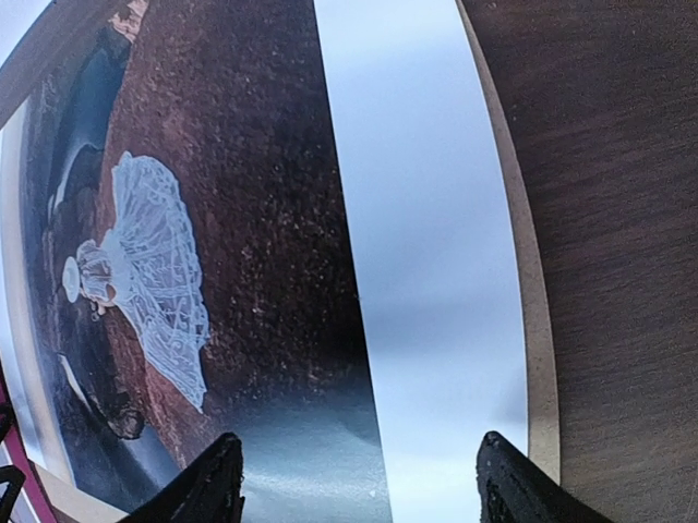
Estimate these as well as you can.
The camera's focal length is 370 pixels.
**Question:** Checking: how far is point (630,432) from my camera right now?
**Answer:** 9.1 cm

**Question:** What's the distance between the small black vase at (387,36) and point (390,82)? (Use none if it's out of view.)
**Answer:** none

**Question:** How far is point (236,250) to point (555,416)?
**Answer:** 12.5 cm

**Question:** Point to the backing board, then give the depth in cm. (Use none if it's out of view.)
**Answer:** (534,327), 10.1 cm

